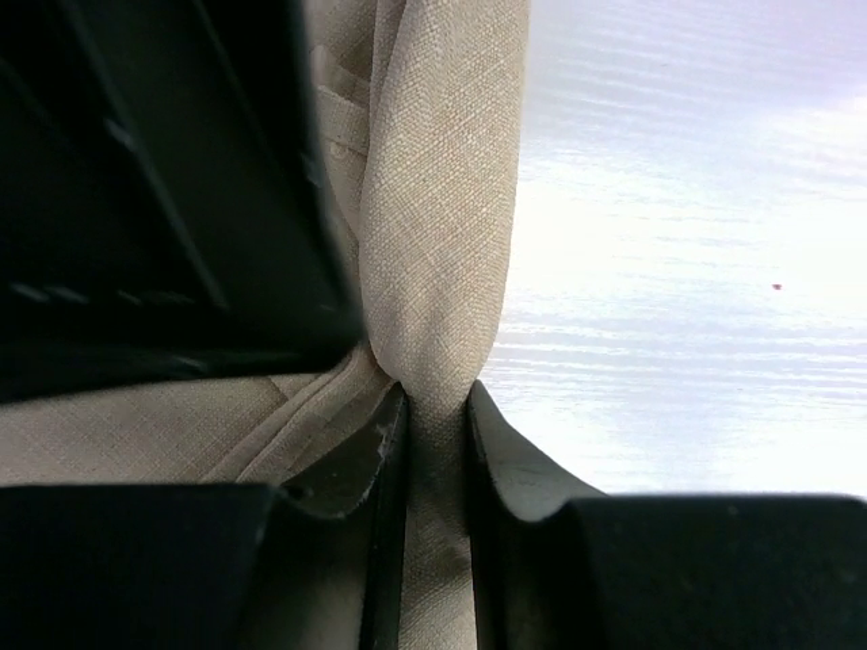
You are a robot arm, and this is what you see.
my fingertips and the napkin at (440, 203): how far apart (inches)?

approx. 2.1 inches

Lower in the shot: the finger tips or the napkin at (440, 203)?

the finger tips

